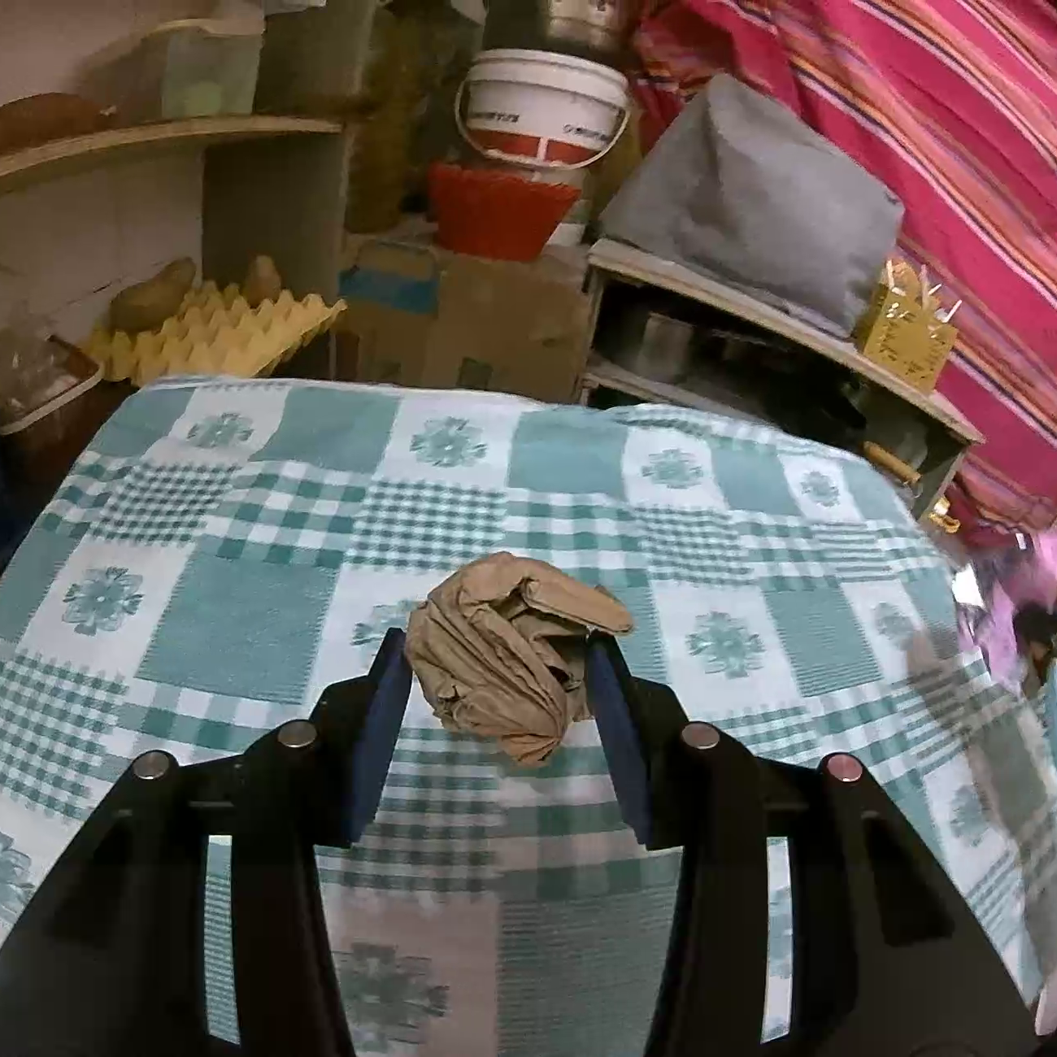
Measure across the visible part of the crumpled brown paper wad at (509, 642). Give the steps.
True span ~ 4.3 cm
Opposite edges: (466, 732), (548, 564)
Apparent span = sqrt((548 - 466)**2 + (732 - 564)**2) = 187 px
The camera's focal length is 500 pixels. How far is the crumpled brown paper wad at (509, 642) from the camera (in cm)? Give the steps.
Depth = focal length * true span / apparent span = 500 * 4.3 / 187 = 11.5 cm
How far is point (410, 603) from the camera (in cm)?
22.9
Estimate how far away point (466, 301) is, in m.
0.618
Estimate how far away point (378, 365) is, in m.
0.709
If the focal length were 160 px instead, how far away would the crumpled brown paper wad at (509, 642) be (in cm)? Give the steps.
Depth = focal length * true span / apparent span = 160 * 4.3 / 187 = 3.7 cm
